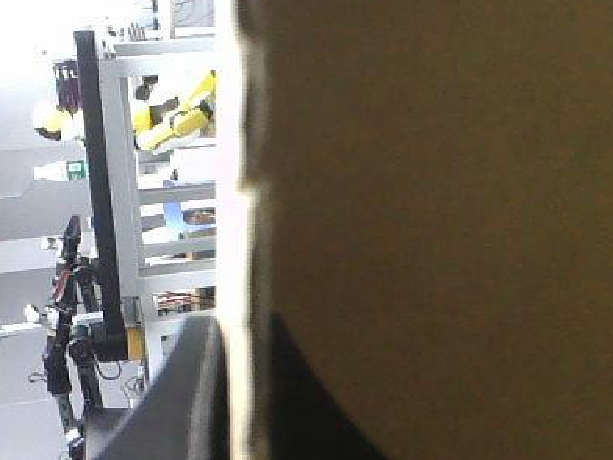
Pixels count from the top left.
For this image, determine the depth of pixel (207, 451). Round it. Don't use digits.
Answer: Three inches.
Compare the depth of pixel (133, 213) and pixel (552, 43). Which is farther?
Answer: Pixel (133, 213).
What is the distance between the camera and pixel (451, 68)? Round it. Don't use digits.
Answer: Four inches.
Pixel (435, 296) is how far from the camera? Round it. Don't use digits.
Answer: Four inches.
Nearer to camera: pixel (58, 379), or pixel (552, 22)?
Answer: Pixel (552, 22).
